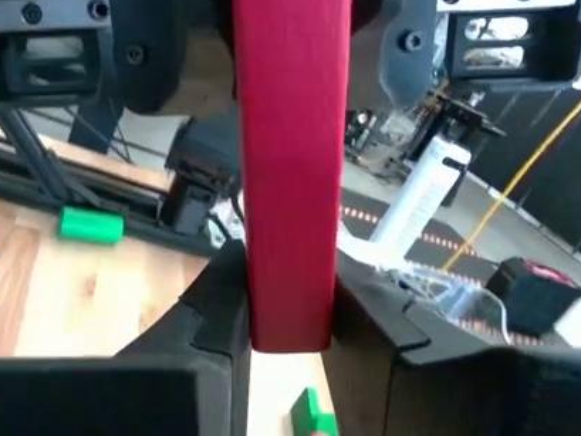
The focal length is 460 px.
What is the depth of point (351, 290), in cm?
7.8
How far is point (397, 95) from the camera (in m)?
0.125
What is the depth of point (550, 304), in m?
2.725
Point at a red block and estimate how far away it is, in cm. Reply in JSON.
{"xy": [293, 138], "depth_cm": 6.9}
